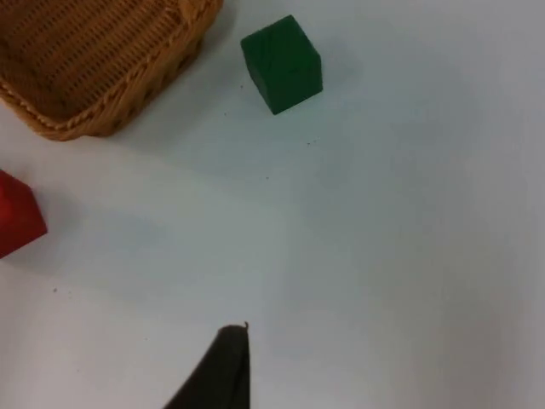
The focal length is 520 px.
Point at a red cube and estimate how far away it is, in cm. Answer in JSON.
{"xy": [21, 221], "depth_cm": 41.1}
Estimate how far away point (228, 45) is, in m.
0.480
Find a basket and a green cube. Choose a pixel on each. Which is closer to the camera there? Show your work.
Basket: at (83, 63), depth ~ 48.1 cm
Green cube: at (283, 59), depth ~ 40.9 cm
Comparison: 40.9 < 48.1
Answer: green cube
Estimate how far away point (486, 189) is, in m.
0.410
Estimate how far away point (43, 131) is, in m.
0.400
